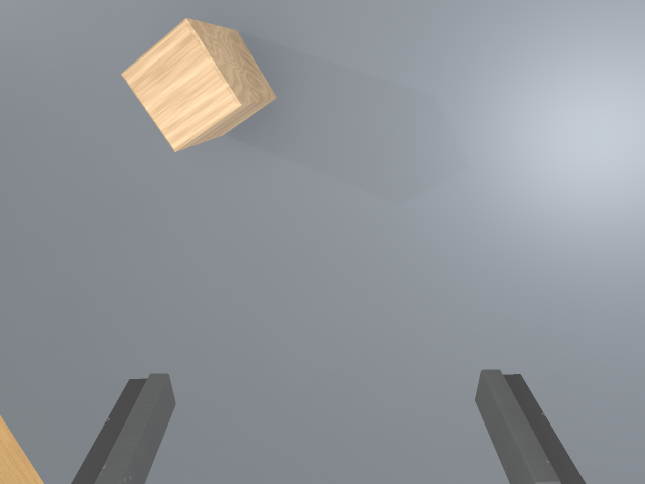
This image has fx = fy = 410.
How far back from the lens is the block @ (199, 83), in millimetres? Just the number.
184
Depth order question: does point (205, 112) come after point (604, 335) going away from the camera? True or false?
false
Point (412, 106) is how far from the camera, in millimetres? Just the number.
229
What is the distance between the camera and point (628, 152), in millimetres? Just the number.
219
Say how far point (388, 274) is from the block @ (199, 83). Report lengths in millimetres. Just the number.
160
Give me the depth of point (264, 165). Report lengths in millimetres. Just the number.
258
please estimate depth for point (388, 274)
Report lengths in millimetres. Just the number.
271
